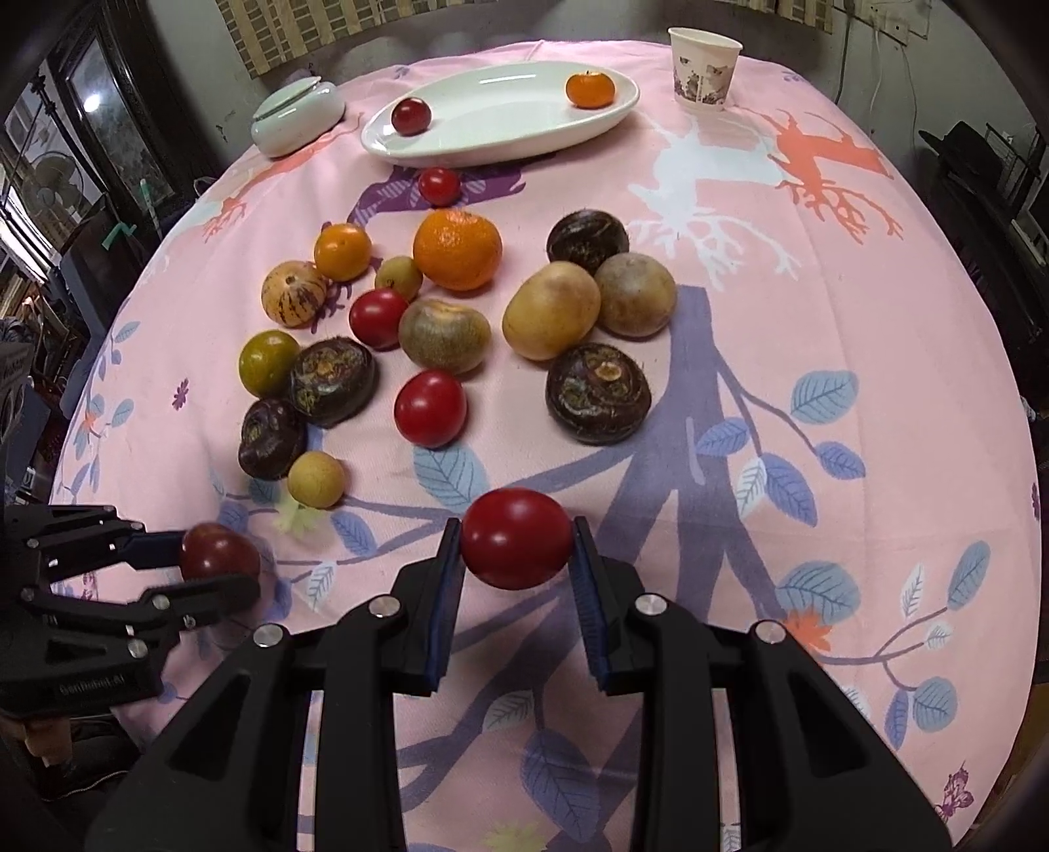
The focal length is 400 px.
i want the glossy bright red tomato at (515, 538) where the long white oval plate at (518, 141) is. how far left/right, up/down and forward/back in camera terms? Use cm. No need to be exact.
Right: 0 centimeters, up: 22 centimeters, forward: 12 centimeters
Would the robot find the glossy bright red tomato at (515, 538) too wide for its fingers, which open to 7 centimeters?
No
